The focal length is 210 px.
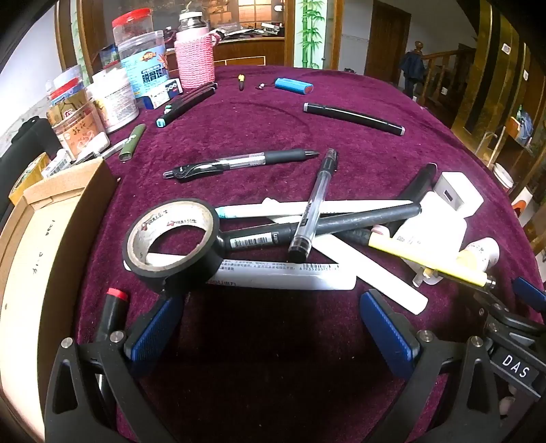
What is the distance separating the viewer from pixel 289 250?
0.277ft

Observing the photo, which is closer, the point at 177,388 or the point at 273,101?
the point at 177,388

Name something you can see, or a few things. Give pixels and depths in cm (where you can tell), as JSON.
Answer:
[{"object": "clear pen", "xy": [312, 204]}, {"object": "white tube", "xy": [283, 274], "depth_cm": 10.5}]

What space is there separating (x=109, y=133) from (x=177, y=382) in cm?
38.2

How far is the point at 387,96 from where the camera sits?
35.1cm

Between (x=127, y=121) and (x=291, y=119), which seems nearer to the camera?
(x=291, y=119)

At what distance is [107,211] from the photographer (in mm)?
151

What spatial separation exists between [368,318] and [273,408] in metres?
0.068

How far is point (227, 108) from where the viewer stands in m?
0.269

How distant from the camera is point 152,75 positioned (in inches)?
10.89

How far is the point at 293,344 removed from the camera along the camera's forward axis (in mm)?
96

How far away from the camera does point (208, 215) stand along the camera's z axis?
10.9 cm

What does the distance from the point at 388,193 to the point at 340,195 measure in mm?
48

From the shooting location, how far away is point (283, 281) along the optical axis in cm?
10.6

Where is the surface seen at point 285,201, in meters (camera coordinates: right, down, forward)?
(0.010, -0.021, 0.154)

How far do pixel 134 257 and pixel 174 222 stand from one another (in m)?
0.039

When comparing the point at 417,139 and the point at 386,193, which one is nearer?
the point at 386,193

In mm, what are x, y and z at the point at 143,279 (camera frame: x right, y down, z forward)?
(-61, 24, 85)
